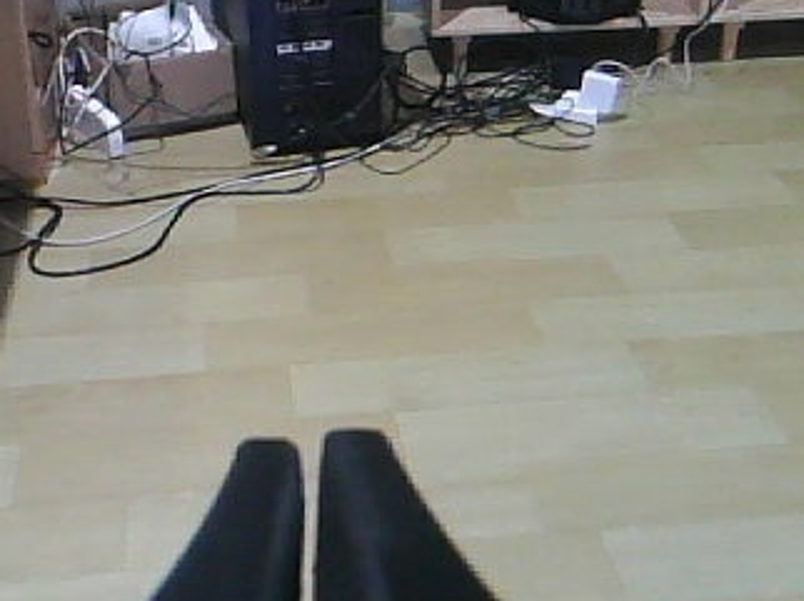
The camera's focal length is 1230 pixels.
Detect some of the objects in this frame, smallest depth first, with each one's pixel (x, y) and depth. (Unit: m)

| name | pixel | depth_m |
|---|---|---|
| small white object | [88, 105] | 2.356 |
| cardboard box | [178, 93] | 2.387 |
| small white object | [598, 96] | 2.450 |

